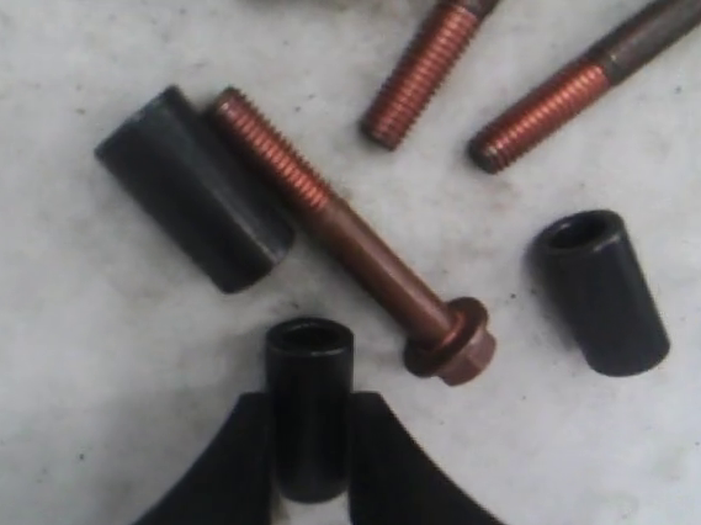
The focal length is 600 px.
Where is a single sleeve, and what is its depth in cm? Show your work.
Position in the image: (308, 371)
Edges: (309, 317), (309, 503)
Size in pixels = 503 - 317 = 186 px
True size: about 3.6 cm
Distance from the camera = focal length * true size / size in pixels = 600 * 3.6 / 186 = 11.6 cm
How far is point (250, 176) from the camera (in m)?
0.11
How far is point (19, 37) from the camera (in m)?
0.10
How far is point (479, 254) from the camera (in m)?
0.13
